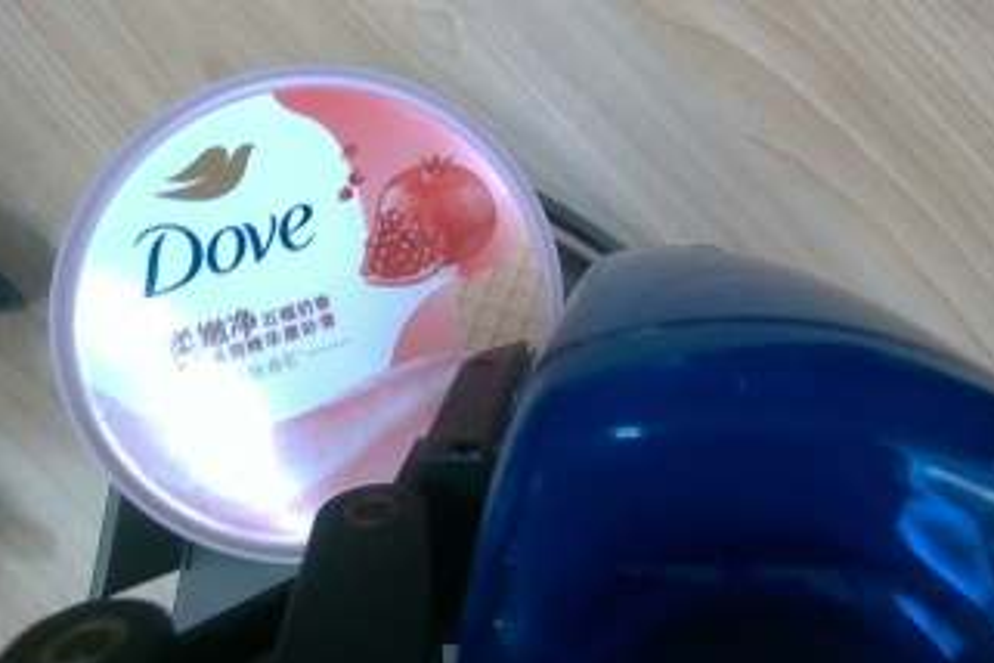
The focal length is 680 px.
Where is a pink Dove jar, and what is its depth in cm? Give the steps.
Position in the image: (301, 292)
Edges: (97, 456), (470, 120)
Span in pixels = sqrt((470 - 97)**2 + (456 - 120)**2) = 502 px
True span ~ 9.4 cm
Depth = focal length * true span / span in pixels = 680 * 9.4 / 502 = 12.7 cm
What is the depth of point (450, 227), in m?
0.130
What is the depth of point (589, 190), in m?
0.207
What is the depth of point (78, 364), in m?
0.124
